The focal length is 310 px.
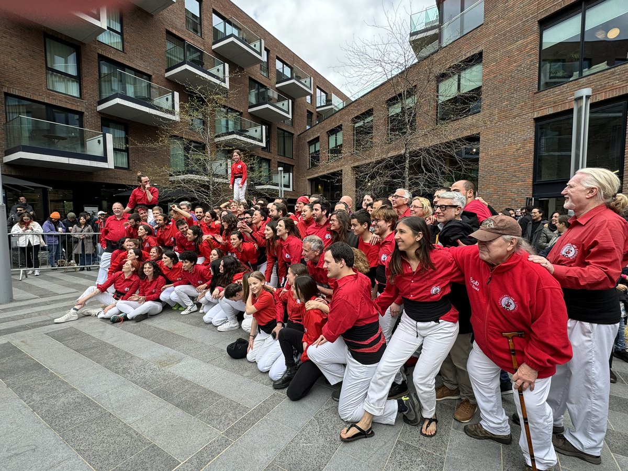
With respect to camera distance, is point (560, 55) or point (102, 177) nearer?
point (560, 55)

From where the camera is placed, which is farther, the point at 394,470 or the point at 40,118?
the point at 40,118

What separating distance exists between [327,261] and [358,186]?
17397 mm

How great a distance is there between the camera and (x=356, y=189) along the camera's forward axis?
18734 millimetres

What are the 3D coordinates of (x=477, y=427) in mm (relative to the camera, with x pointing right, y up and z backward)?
(1432, -1685, -2689)

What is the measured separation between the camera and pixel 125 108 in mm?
15367

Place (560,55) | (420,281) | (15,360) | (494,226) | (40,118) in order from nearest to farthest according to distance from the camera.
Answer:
(494,226)
(420,281)
(15,360)
(560,55)
(40,118)

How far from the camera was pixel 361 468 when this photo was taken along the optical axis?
2334 millimetres

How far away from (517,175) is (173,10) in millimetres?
21289

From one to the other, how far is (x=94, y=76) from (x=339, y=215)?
55.9 ft

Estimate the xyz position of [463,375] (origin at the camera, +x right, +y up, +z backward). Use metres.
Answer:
(1.53, -1.43, -3.12)

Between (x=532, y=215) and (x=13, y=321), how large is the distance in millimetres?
12441

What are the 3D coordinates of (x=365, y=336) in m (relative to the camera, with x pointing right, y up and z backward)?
(0.49, -0.96, -2.91)

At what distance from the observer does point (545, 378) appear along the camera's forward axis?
214 cm

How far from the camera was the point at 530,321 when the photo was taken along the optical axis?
2156 millimetres

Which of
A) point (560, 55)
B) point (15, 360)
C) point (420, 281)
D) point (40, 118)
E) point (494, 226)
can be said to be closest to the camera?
point (494, 226)

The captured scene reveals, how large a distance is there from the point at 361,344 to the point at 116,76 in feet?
60.7

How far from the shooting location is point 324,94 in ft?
119

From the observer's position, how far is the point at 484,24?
12.1 m

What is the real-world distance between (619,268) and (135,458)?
156 inches

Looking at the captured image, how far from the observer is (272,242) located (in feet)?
18.8

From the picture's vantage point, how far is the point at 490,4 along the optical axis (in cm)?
1187

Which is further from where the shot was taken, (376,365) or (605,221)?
(376,365)
